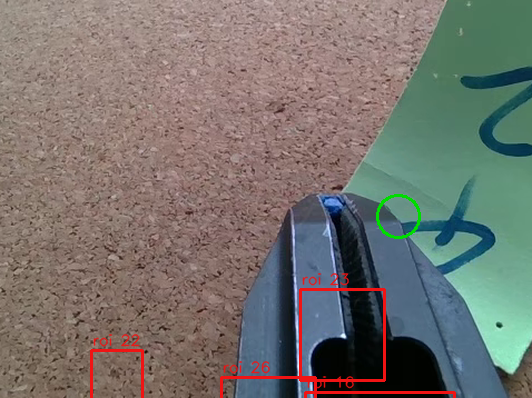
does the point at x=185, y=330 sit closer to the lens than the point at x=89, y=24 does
yes

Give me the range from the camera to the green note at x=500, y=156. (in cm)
9.7 cm

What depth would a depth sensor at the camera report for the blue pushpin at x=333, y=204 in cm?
9.5 cm

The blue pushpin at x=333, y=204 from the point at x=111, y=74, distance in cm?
10.5 cm

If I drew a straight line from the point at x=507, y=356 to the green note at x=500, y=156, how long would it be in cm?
4.3 cm

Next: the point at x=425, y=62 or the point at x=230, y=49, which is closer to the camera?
the point at x=425, y=62

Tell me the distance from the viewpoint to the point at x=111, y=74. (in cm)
15.7 cm

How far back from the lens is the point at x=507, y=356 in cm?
8.6 cm

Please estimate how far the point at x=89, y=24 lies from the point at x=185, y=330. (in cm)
14.2 cm

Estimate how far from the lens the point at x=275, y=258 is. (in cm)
7.7 cm

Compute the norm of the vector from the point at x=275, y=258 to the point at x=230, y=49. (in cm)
10.4 cm

